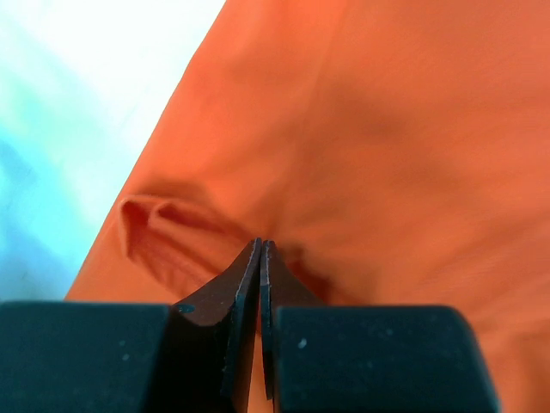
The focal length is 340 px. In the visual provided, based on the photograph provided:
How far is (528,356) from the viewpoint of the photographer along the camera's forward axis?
0.135 meters

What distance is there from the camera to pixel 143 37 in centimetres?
17.5

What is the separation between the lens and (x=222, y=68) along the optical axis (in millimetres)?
159

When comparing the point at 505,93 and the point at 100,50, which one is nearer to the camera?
the point at 505,93

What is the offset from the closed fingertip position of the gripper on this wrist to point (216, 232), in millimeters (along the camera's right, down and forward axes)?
(-23, -6, 18)

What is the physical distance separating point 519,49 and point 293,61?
3.45 inches

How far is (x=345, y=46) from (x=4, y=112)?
209 mm

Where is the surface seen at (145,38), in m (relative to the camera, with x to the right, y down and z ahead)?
(-0.068, -0.091, 0.175)

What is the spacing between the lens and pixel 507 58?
0.127m

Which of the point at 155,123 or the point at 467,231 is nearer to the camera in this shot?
the point at 467,231

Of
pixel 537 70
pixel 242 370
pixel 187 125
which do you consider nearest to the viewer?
pixel 242 370

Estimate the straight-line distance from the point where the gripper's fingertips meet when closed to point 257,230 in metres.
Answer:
0.016

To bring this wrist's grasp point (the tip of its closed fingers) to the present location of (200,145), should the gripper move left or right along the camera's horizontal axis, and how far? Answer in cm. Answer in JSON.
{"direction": "left", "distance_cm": 3.0}

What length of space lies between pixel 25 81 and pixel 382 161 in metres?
0.212

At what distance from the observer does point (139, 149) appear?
0.599 ft

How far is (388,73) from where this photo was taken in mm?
138

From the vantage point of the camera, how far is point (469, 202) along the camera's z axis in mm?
135

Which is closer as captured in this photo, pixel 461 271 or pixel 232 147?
pixel 461 271

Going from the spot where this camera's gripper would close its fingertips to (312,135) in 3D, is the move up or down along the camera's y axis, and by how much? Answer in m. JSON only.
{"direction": "up", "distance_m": 0.051}

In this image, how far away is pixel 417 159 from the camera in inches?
5.50

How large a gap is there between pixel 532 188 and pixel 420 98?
5.5 centimetres

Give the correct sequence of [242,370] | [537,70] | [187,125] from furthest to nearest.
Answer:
1. [187,125]
2. [537,70]
3. [242,370]

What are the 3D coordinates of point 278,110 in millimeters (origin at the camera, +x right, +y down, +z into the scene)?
(1, -46, 153)

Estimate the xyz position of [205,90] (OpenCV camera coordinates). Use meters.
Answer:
(-0.034, -0.059, 0.163)

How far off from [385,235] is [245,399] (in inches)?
3.63

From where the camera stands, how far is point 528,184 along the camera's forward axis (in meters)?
0.128

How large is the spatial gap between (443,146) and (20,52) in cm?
24.0
